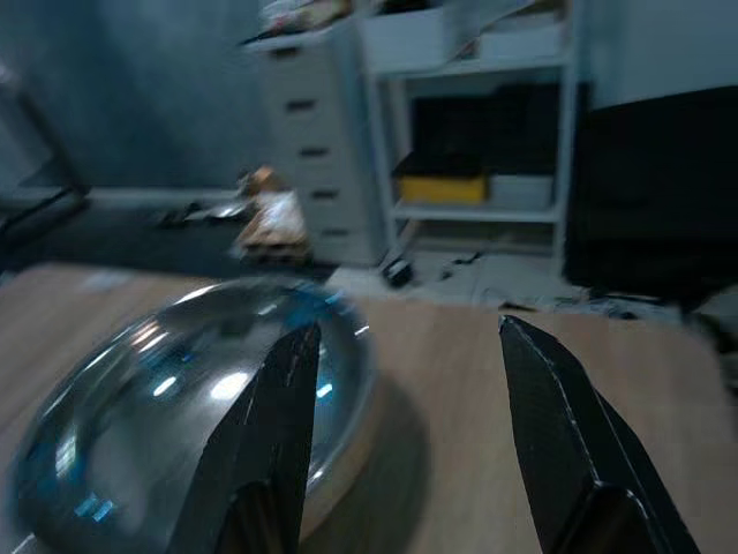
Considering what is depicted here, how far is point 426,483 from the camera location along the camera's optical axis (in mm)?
284

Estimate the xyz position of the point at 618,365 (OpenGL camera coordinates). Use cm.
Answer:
(16.8, -6.0, -32.0)

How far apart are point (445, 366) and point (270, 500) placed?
291 millimetres

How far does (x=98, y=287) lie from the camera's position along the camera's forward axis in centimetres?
55.0

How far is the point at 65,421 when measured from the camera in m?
0.271

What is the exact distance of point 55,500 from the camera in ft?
0.775

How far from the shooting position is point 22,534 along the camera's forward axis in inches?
8.27

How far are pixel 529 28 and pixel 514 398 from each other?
115.3cm

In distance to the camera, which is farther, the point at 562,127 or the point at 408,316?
the point at 562,127

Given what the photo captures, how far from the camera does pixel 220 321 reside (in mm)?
325

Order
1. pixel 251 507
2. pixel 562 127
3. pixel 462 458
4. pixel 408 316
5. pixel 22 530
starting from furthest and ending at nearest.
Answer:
pixel 562 127 > pixel 408 316 > pixel 462 458 > pixel 22 530 > pixel 251 507

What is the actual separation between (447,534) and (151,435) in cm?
18.5

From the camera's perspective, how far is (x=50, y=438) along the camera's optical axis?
26.1cm

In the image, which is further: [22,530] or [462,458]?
[462,458]

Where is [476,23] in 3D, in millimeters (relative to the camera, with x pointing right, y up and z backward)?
(277, 676, -1246)

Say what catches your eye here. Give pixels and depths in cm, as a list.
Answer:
- shiny steel bowl (174,398): 30.6 cm

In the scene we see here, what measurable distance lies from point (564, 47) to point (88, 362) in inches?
43.48

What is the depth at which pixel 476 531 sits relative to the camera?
0.256m
